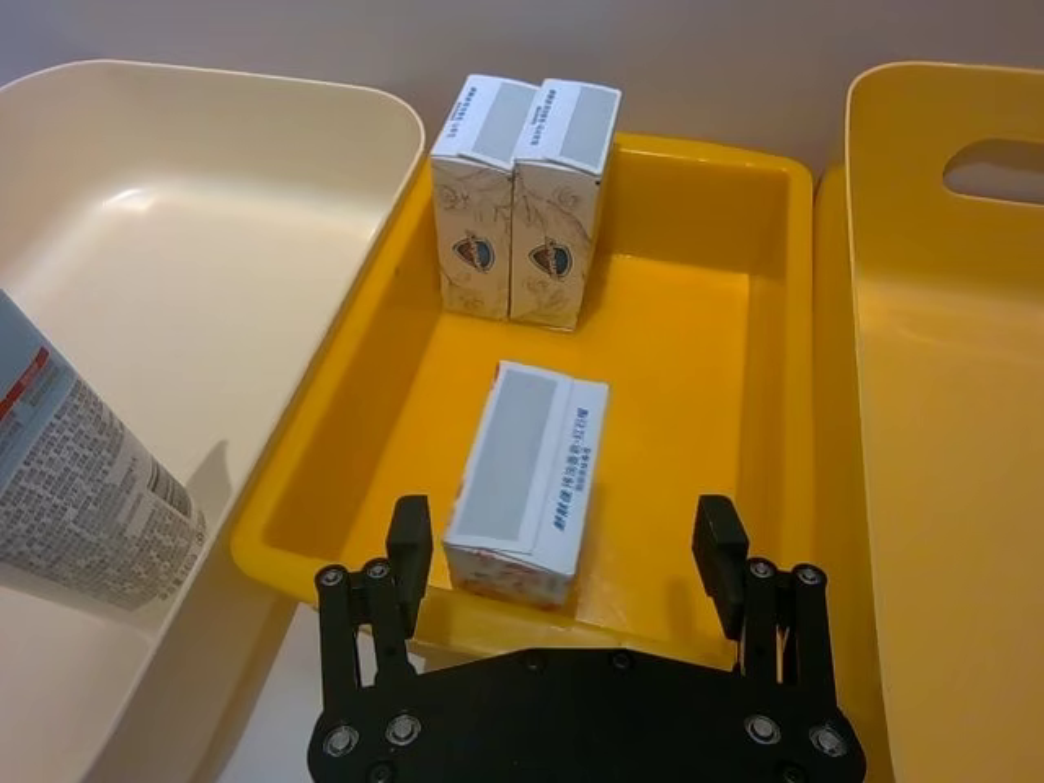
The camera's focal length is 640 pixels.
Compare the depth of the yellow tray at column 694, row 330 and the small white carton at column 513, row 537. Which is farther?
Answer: For the yellow tray at column 694, row 330 versus the small white carton at column 513, row 537, the deeper object is the yellow tray.
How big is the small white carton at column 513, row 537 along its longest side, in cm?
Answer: End to end, the small white carton at column 513, row 537 spans about 6.8 cm.
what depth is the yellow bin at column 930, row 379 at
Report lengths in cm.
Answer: In camera coordinates, the yellow bin at column 930, row 379 has a depth of 31.3 cm.
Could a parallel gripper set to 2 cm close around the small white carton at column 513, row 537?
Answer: No.
